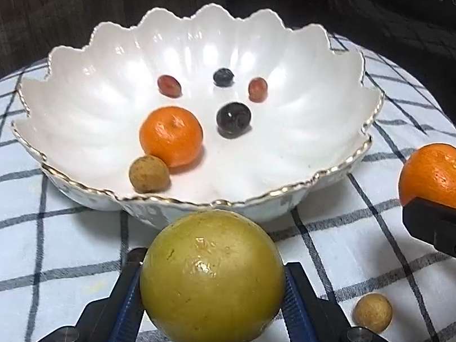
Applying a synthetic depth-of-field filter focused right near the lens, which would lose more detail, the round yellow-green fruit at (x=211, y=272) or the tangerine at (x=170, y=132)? the tangerine
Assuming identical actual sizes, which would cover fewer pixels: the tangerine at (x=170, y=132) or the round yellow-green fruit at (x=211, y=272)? the tangerine
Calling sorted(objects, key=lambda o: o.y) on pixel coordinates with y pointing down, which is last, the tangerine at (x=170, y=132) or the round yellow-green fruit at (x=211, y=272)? the round yellow-green fruit
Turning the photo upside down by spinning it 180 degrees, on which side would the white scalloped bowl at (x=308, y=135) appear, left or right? left
